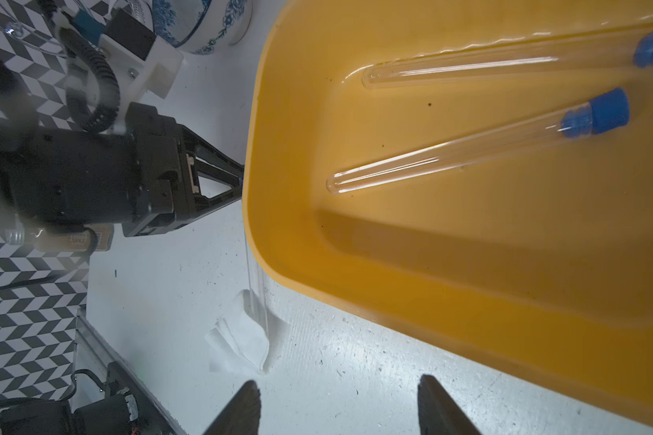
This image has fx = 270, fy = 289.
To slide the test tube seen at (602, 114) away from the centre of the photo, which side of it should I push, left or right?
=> left
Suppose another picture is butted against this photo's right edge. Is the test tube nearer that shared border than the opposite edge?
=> yes
